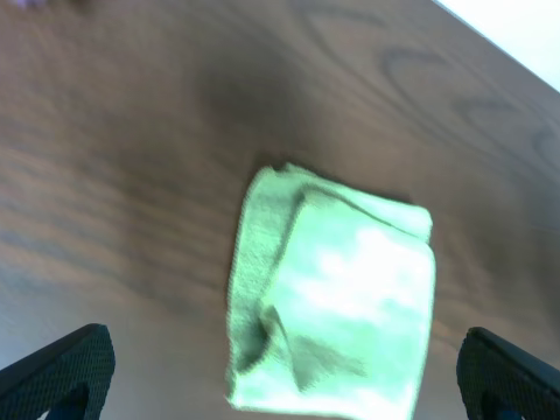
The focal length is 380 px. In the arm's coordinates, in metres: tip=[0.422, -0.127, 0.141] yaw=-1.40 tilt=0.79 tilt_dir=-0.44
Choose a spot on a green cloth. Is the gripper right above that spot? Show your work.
Green cloth: pixel (331, 281)
Spot straight below the gripper: (151, 303)
Gap right in the image ≈ 0.111 m
Gap up in the image ≈ 0.013 m
Image right, in the arm's axes = (cos(yaw), sin(yaw)) = (cos(-1.40), sin(-1.40)) = (0.170, -0.985)
Image up, in the arm's axes = (-sin(yaw), cos(yaw)) = (0.985, 0.170)
Move = gap right × image right + gap up × image up = 0.111 × (0.170, -0.985) + 0.013 × (0.985, 0.170) = (0.032, -0.107) m
Target = tip + move = (0.422, -0.127) + (0.032, -0.107) = (0.454, -0.234) m
Length of the move = √(0.032² + (-0.107)²) = 0.112 m
Lined up (within 0.02 m)? 0.112 ≥ 0.02, so no
